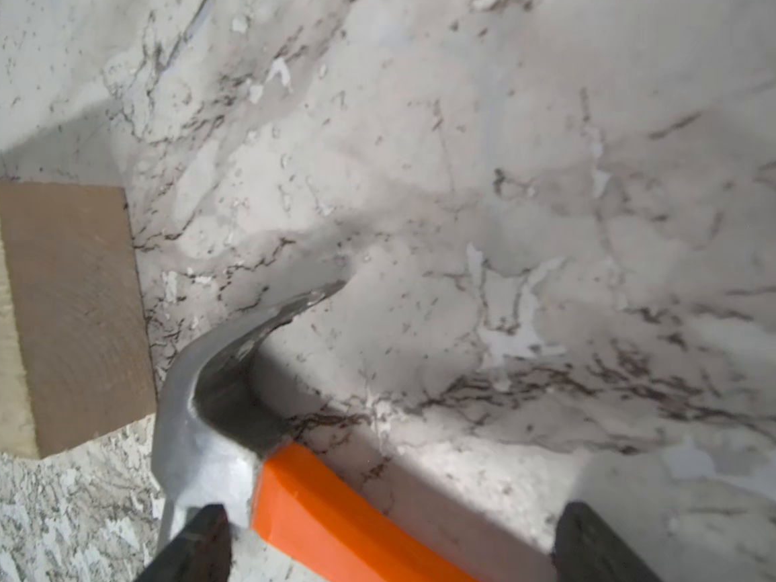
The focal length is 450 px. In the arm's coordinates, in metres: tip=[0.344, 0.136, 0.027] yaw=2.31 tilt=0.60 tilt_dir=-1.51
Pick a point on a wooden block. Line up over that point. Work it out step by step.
Wooden block: at (27, 373)
Going straight down, the gripper lands at: (426, 479)
Error right in the picture ≈ -0.111 m
Error up in the picture ≈ 0.019 m
Picture right, in the arm's axes = (cos(yaw), sin(yaw)) = (cos(2.31), sin(2.31)) = (-0.674, 0.739)
Picture up, in the arm's axes = (-sin(yaw), cos(yaw)) = (-0.739, -0.674)
Move = error right × picture right + error up × picture up = -0.111 × (-0.674, 0.739) + 0.019 × (-0.739, -0.674) = (0.061, -0.095) m
New position = tip + move = (0.344, 0.136) + (0.061, -0.095) = (0.405, 0.041) m
Length of the move = √(0.061² + (-0.095)²) = 0.113 m
Already lined up (within 0.02 m)? 0.113 ≥ 0.02, so no
